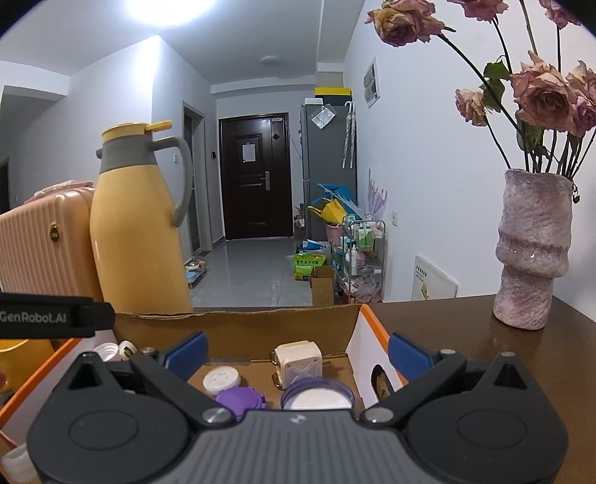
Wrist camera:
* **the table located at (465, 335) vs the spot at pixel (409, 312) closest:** The table located at (465, 335).
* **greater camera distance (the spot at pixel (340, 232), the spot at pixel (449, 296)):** The spot at pixel (340, 232).
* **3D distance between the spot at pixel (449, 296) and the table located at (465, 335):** 733 mm.
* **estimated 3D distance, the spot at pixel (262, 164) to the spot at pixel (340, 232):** 2558 mm.
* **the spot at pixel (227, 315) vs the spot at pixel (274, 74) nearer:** The spot at pixel (227, 315).
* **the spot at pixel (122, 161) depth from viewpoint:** 299 mm.
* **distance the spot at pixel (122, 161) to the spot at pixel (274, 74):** 4355 mm.
